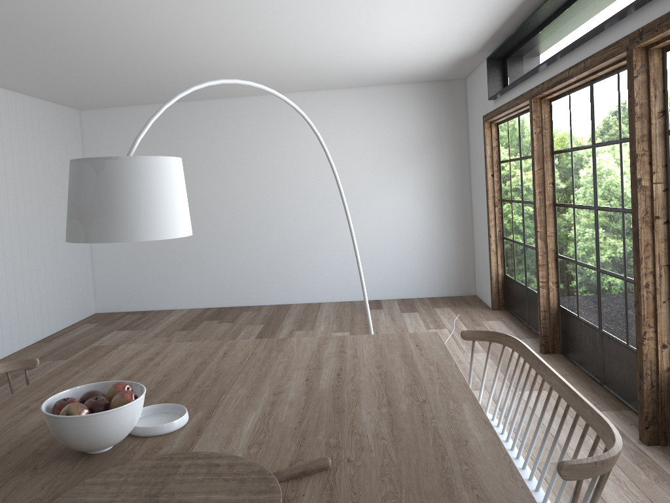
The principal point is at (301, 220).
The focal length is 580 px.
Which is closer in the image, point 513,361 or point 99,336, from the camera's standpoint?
point 513,361

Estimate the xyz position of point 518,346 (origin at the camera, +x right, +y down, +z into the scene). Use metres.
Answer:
(0.94, 0.55, 2.51)

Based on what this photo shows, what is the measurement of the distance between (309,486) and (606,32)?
314 centimetres

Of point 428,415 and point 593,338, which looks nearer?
point 428,415

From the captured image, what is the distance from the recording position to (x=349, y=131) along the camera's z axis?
7688 millimetres

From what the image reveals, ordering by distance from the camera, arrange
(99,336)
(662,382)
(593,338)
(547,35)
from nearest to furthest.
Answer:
(662,382) → (593,338) → (547,35) → (99,336)

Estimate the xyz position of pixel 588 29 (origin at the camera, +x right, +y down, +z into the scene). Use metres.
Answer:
(1.95, -1.30, 3.94)

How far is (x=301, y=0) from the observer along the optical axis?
4024 mm

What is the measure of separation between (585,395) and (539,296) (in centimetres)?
113

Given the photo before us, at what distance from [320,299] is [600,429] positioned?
624cm

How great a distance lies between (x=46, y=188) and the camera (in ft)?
23.1

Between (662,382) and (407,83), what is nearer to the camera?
(662,382)

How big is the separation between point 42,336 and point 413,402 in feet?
19.3

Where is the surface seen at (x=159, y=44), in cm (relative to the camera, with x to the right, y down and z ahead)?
(-121, -150, 493)

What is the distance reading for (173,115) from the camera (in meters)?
7.90

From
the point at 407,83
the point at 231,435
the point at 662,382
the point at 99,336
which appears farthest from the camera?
the point at 407,83

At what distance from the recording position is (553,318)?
492cm

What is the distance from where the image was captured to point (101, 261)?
26.6 ft

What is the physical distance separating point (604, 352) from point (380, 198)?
13.2 feet

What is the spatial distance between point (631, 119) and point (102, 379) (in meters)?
3.01

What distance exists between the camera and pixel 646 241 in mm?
3132

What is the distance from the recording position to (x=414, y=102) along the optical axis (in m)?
7.59

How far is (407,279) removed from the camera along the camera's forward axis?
7729mm
